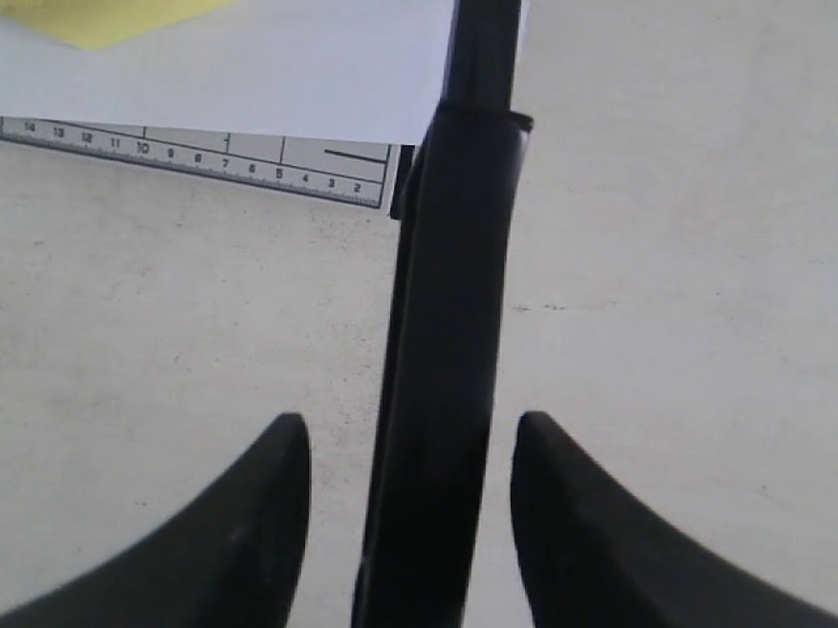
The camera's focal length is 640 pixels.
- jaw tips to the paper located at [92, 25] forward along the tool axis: 12.8 cm
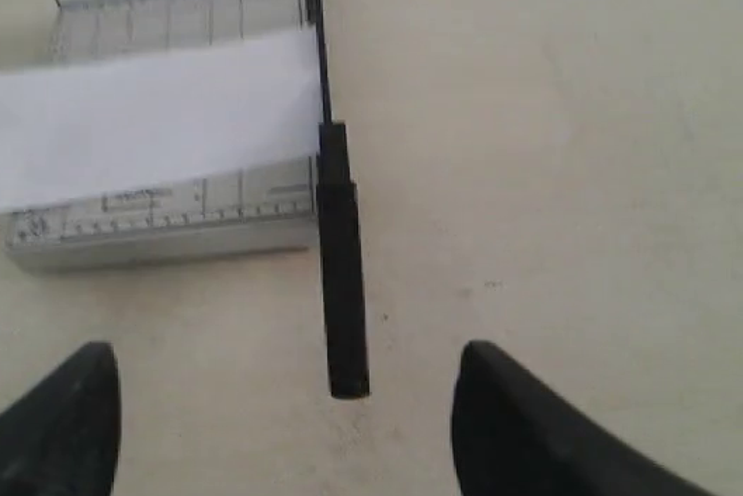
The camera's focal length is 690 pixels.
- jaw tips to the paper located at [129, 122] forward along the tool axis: 31.2 cm
